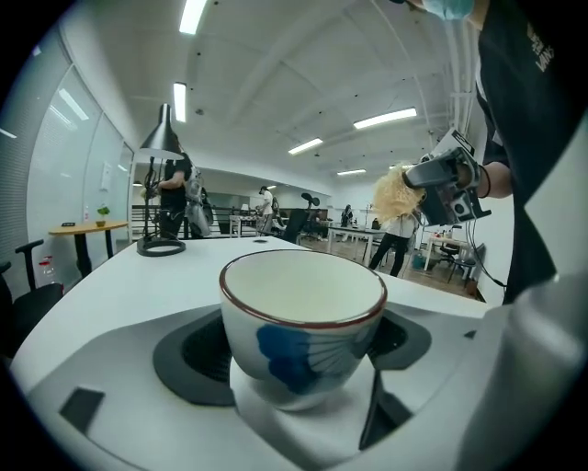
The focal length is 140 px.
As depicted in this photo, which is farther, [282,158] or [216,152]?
[282,158]

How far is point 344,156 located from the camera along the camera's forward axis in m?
5.07

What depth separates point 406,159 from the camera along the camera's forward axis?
4043 mm

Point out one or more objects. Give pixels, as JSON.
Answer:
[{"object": "blue-patterned cup", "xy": [303, 317]}]

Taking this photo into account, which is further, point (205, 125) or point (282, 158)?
point (282, 158)

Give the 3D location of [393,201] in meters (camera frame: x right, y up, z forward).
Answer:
(0.116, 0.039, 0.143)

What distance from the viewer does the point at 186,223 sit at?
3115 mm

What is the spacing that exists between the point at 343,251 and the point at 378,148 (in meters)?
3.80

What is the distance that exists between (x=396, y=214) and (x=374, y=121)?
3.20 metres

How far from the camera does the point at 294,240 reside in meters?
1.93

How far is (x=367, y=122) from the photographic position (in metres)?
2.14

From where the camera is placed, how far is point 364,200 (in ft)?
19.26

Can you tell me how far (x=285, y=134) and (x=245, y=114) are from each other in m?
1.47

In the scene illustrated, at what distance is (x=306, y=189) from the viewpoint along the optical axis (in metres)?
6.26

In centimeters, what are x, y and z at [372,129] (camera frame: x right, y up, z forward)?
(219.7, 301.2, 313.1)

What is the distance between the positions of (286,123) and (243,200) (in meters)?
3.16

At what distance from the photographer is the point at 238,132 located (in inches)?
151.97

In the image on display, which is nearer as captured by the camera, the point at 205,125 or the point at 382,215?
the point at 382,215
